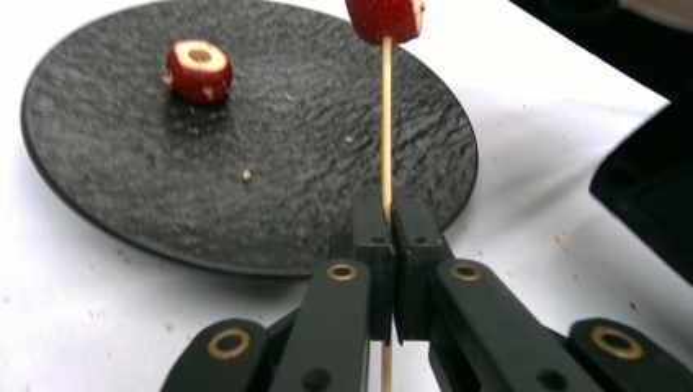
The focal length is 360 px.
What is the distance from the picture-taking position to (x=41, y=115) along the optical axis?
134 mm

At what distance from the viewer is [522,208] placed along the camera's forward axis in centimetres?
19.9

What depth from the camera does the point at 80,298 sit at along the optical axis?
117 millimetres

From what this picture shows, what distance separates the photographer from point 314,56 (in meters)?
0.229

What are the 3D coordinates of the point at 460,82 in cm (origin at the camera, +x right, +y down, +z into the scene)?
(9.0, -9.0, 28.1)

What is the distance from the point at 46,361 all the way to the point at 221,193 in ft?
0.241

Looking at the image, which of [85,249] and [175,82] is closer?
[85,249]

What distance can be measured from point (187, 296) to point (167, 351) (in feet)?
0.062

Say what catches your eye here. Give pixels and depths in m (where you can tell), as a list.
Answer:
- thin wooden skewer [386, 123]
- plate [327, 98]: 0.207 m

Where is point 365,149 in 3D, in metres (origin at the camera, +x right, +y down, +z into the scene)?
(0.010, -0.024, 0.184)

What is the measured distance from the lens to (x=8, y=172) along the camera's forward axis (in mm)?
140

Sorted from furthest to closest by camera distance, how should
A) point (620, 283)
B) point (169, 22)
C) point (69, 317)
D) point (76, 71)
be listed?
1. point (169, 22)
2. point (620, 283)
3. point (76, 71)
4. point (69, 317)

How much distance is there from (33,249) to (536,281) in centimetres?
20.5

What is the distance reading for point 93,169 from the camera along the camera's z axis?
0.418ft

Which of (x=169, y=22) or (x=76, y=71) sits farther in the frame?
(x=169, y=22)

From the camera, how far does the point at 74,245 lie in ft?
0.417

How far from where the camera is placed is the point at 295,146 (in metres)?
0.175

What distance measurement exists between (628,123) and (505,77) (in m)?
0.111
